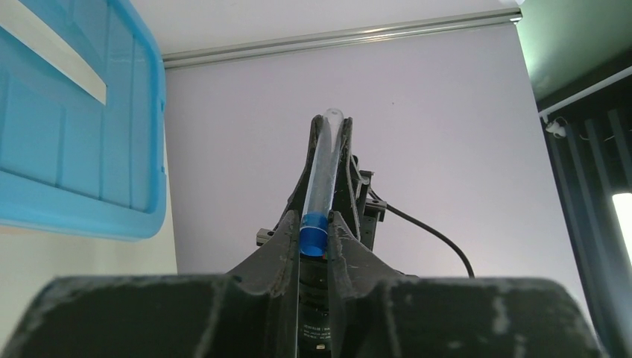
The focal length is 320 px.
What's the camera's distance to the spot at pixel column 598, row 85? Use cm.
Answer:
174.4 centimetres
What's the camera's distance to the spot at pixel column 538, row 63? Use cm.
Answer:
187.0 centimetres
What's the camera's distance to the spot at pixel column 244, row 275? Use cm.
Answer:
7.7 centimetres
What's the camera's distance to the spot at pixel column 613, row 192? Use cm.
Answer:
182.8 centimetres
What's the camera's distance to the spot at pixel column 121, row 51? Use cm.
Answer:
30.5 centimetres
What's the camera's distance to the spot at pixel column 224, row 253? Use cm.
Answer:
75.6 centimetres
